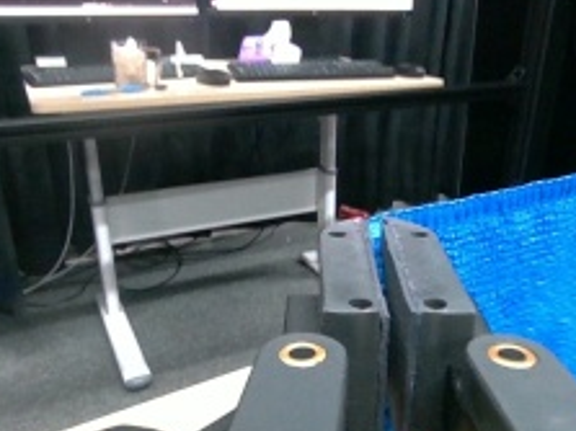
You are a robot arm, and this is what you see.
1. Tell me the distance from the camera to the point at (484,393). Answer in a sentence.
From the lens, the point at (484,393) is about 0.2 feet away.
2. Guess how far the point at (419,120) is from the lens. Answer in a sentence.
From the look of it, the point at (419,120) is 8.4 feet from the camera.
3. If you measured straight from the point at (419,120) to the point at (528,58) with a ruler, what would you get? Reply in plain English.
Straight-line distance, the point at (419,120) to the point at (528,58): 3.8 feet.
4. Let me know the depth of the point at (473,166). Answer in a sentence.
From the lens, the point at (473,166) is about 5.0 feet away.
